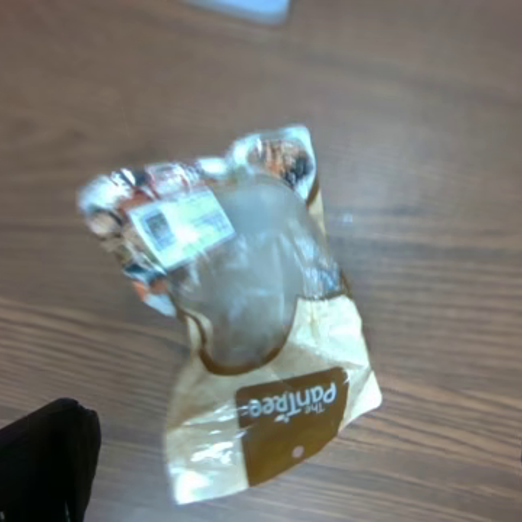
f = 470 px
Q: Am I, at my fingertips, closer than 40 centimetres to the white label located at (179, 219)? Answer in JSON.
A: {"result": true}
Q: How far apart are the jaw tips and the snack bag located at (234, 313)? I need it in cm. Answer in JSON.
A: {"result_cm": 20.1}
